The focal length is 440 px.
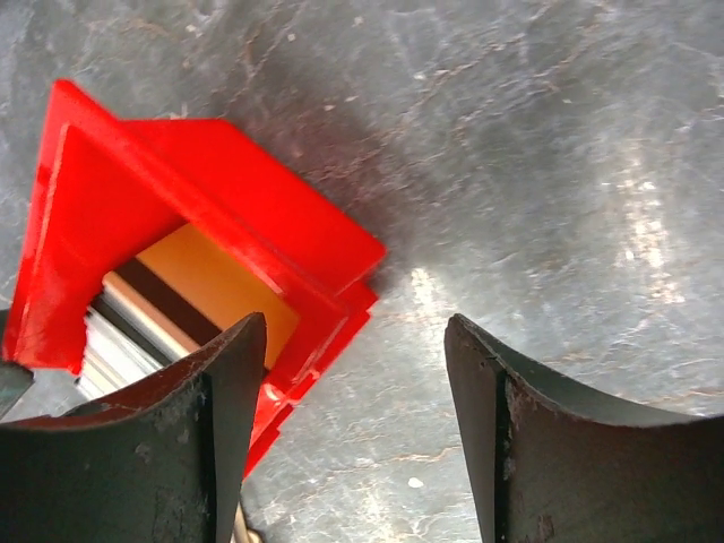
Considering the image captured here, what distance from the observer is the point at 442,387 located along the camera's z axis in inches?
8.34

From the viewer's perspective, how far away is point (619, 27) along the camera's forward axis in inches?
5.68

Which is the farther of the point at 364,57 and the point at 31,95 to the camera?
the point at 31,95

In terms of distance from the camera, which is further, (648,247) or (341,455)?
(341,455)

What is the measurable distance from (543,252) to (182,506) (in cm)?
15.1

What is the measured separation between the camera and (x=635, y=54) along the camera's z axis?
0.14 metres

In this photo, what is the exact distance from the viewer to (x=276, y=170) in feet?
0.65

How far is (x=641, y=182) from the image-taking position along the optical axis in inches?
6.12

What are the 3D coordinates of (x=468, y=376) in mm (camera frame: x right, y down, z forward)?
(29, 28, 120)

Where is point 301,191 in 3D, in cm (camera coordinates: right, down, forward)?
(-2.6, -3.6, 19.6)

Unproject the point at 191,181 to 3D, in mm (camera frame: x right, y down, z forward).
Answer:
(-53, -29, 139)

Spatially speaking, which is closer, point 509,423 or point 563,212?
point 509,423

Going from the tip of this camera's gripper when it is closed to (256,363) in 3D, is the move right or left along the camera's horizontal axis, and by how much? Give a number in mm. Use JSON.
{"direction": "left", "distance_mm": 30}

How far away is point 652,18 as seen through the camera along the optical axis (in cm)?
14.1

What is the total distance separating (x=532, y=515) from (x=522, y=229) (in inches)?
4.70

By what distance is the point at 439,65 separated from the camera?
0.17 metres

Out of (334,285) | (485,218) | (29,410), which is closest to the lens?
(334,285)

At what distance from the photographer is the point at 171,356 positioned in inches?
7.31

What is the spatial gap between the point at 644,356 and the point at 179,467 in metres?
0.17

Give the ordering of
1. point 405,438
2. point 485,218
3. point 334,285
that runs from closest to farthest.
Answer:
point 334,285, point 485,218, point 405,438

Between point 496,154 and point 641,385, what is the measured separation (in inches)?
4.32

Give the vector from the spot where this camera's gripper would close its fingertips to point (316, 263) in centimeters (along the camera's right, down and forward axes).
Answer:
(-1.4, -2.1, 1.3)

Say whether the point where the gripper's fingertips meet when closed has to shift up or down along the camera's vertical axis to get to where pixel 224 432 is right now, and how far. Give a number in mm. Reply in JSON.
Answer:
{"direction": "down", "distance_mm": 20}

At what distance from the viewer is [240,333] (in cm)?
12.5

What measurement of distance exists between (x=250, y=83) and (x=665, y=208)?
176mm

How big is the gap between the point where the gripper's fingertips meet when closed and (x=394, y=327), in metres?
0.07

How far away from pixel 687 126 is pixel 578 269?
2.33 inches
